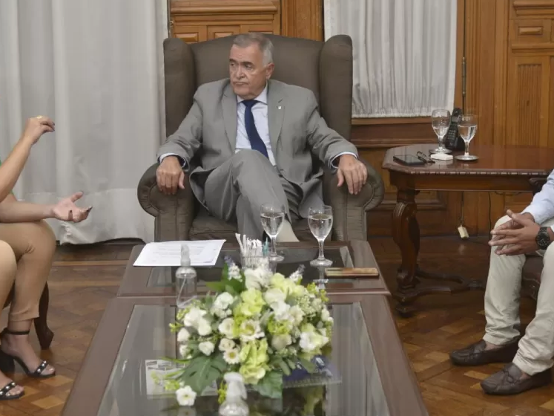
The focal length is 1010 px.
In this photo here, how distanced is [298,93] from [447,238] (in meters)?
1.30

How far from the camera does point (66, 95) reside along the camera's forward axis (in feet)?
15.0

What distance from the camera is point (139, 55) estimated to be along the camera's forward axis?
455 centimetres

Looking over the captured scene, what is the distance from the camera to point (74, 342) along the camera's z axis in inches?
139

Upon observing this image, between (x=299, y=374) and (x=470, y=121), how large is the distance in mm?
1834

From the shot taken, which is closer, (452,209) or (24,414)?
(24,414)

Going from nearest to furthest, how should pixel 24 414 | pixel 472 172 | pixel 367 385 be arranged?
pixel 367 385 < pixel 24 414 < pixel 472 172

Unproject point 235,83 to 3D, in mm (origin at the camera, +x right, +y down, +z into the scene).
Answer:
(-157, -469, 3792)

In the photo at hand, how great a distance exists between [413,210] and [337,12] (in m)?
1.21

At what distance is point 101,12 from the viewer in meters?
4.53

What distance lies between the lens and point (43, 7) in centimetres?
455

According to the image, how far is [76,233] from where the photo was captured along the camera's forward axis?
15.4 feet

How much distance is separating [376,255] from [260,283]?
8.45ft

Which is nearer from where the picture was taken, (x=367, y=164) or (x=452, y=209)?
(x=367, y=164)

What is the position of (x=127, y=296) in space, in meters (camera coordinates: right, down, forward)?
(-0.39, 0.23, 2.60)

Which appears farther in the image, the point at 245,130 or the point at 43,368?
the point at 245,130

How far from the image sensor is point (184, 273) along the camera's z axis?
7.80 feet

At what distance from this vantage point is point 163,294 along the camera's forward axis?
2617mm

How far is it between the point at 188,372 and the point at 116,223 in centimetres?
285

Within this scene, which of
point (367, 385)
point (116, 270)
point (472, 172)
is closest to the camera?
point (367, 385)

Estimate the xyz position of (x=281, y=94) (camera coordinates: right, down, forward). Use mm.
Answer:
(17, -435, 3867)

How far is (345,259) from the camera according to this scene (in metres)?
2.92

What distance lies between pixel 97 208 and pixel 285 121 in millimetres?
1288
